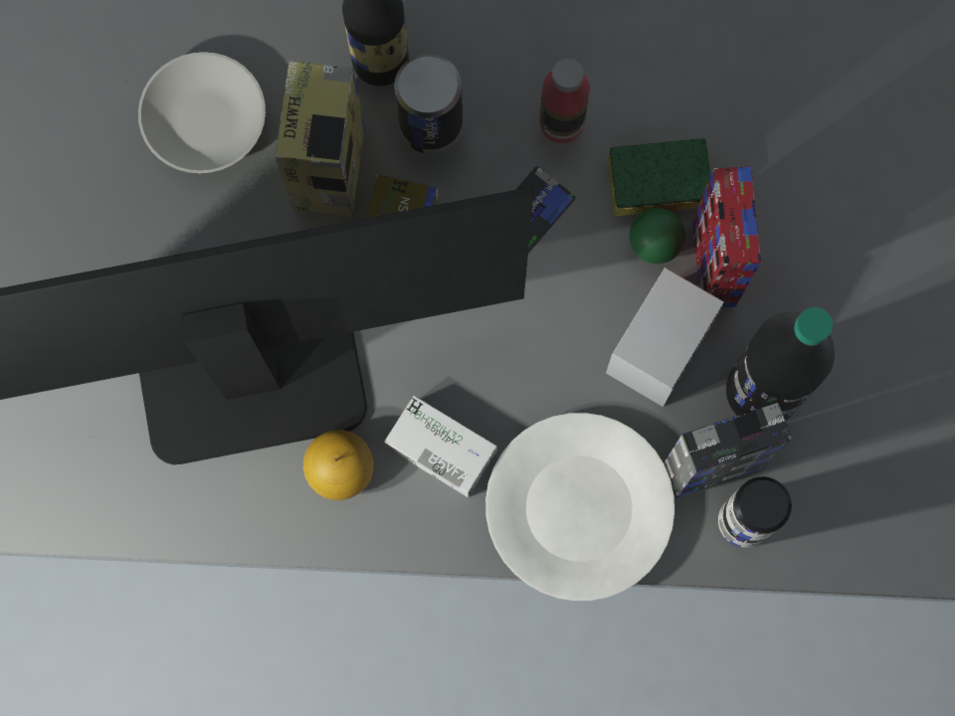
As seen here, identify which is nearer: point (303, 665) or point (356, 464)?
point (356, 464)

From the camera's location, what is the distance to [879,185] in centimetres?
194.3

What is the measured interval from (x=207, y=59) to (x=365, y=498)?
1.595 feet

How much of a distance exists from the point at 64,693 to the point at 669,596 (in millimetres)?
883

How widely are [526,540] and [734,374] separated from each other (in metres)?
0.262

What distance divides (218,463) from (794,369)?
58.9cm

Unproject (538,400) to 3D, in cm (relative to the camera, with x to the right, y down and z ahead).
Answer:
(6.2, 4.3, 189.8)

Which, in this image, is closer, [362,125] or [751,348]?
[751,348]

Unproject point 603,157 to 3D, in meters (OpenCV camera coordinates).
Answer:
(0.131, -0.208, 1.950)

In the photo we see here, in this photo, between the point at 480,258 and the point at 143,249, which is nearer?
the point at 480,258

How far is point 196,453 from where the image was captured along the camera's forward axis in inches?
73.91

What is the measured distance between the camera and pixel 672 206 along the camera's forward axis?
6.298ft

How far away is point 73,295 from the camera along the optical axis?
1.510 metres

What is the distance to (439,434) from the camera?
1857 millimetres

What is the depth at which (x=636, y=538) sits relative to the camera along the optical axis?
1.860m

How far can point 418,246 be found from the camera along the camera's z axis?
156.8cm

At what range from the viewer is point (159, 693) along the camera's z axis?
2695 millimetres
